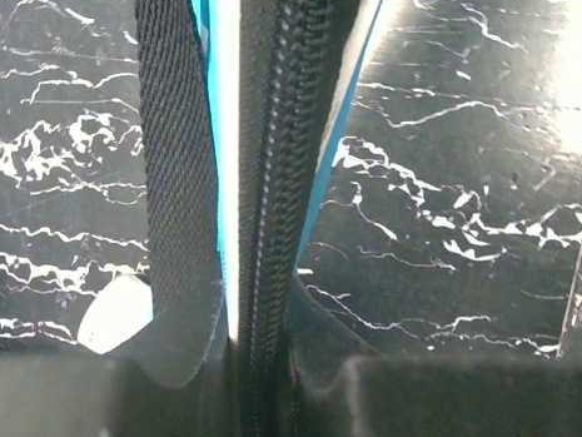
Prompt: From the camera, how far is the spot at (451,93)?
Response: approximately 14.2 inches

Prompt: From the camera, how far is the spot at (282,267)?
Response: approximately 3.4 inches

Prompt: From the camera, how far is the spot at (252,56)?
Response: approximately 2.9 inches

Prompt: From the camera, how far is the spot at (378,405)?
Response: approximately 1.3 inches

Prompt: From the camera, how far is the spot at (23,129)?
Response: approximately 18.0 inches

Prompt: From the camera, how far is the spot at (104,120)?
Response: approximately 17.1 inches

